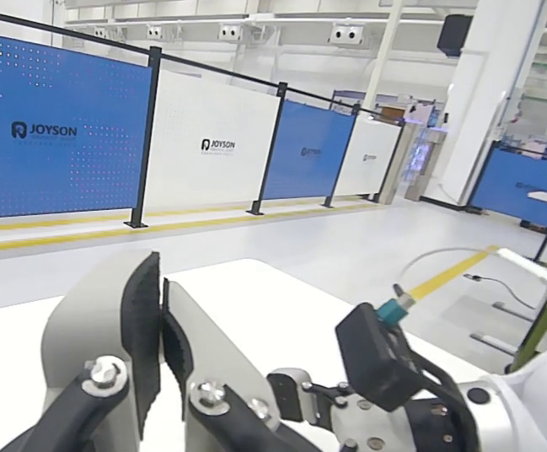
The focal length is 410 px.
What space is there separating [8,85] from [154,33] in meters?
5.038

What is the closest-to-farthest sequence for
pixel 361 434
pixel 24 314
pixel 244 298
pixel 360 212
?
pixel 361 434 < pixel 24 314 < pixel 244 298 < pixel 360 212

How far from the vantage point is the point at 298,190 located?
451.2 centimetres

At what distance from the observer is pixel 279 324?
653mm

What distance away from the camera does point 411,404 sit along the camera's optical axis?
12.32 inches

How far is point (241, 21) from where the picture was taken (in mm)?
6653

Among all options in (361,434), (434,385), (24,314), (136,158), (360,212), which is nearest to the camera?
(434,385)

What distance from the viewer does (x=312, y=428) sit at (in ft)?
1.441

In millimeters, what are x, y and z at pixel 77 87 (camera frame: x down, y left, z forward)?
(-797, 1089, 2204)

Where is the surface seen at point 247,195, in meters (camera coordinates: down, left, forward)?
(-0.283, 0.245, 3.873)

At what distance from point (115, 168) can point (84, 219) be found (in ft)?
1.351

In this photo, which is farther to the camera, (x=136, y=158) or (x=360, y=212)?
(x=360, y=212)

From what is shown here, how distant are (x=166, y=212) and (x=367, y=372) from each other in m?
3.105

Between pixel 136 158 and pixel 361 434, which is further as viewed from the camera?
pixel 136 158

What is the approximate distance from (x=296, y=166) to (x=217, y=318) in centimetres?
378.9

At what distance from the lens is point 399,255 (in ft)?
11.854

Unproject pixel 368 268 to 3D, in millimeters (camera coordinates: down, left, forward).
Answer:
(316, -679, 3143)

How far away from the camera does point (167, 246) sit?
2519mm

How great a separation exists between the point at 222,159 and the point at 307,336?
2936 millimetres

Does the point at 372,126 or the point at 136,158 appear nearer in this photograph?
the point at 136,158

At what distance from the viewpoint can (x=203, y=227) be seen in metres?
3.069

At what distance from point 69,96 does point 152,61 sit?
0.637 meters

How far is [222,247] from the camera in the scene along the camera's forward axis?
2770 millimetres
